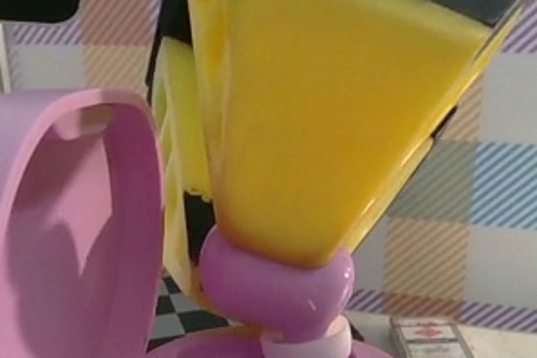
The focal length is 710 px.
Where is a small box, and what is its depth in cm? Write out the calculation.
Pixel: (429, 342)
Edge pixels: (398, 351), (471, 351)
Apparent size = 471 - 398 = 73 px
Physical size ~ 6.2 cm
Distance = focal length * physical size / apparent size = 710 * 6.2 / 73 = 60.3 cm
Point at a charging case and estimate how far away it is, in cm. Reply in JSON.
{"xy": [31, 261], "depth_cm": 7.8}
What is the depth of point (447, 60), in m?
0.083
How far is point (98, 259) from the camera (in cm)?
9.7
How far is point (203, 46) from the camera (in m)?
0.103
